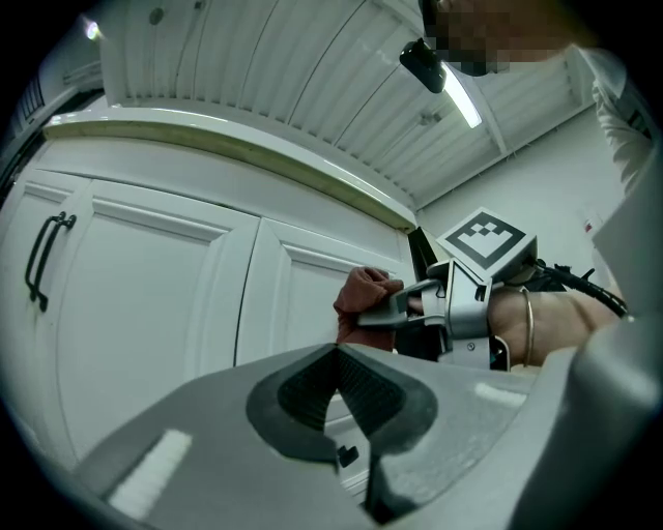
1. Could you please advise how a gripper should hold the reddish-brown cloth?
Pinch a fold gently but firmly.
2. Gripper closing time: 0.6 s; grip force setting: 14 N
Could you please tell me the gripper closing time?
The gripper closing time is 0.6 s.
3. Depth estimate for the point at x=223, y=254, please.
15.8 centimetres
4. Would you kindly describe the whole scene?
A wide-angle view looks up past a grey gripper with dark ribbed jaws towards white cabinet doors and a white ribbed ceiling with a bright light. On the right, a person wearing a bracelet works a second gripper device with a black-and-white marker on it, which is holding a reddish-brown cloth near the cabinet. Part of a person's head, with the face pixelated, is visible at the top.
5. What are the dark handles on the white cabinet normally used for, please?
Pulling the cabinet doors open.
